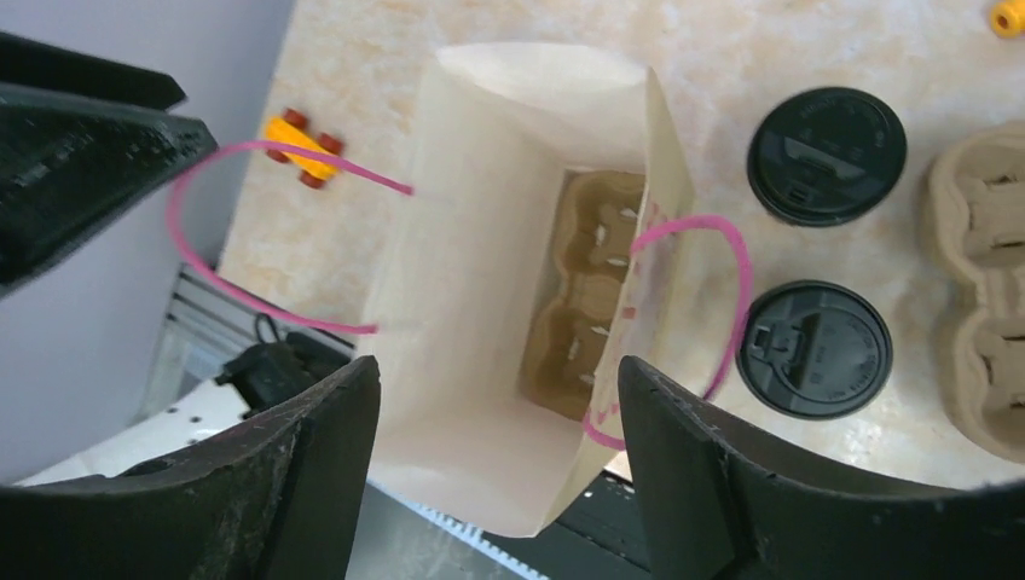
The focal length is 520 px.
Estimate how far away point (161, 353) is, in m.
0.707
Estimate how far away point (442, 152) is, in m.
0.276
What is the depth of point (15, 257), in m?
0.166
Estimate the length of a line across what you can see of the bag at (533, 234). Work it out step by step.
Physical span ≈ 22.8 cm
Opposite edges: (463, 520), (580, 46)
Apparent span = √((580 − 463)² + (520 − 46)²) = 488 px
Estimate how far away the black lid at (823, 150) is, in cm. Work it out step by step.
Physical span ≈ 8.5 cm
Opposite edges: (796, 95), (857, 216)
Apparent span = √((857 − 796)² + (216 − 95)²) = 136 px
Distance = focal length × physical span ÷ apparent span = 520 × 8.5 ÷ 136 = 32.5 cm
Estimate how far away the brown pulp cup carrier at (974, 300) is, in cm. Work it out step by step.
Physical span ≈ 19.6 cm
Opposite edges: (974, 135), (974, 441)
Apparent span = 441 − 135 = 306 px
Distance = focal length × physical span ÷ apparent span = 520 × 19.6 ÷ 306 = 33.3 cm
